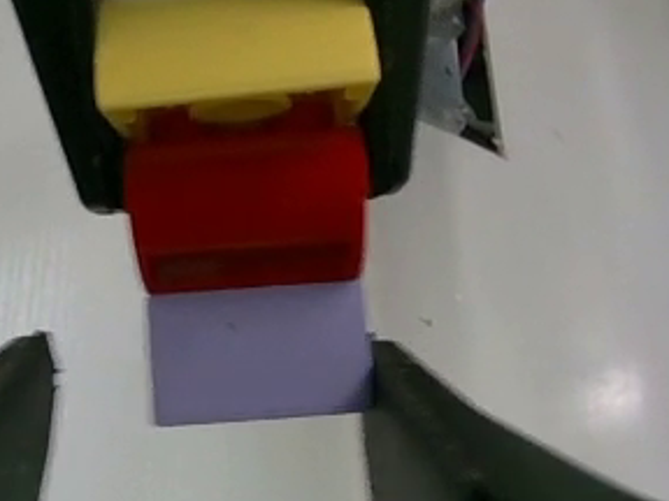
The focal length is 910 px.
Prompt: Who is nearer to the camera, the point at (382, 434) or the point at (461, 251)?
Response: The point at (382, 434)

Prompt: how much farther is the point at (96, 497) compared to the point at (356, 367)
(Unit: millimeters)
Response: 191 mm

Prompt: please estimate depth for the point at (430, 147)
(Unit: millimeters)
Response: 531 mm

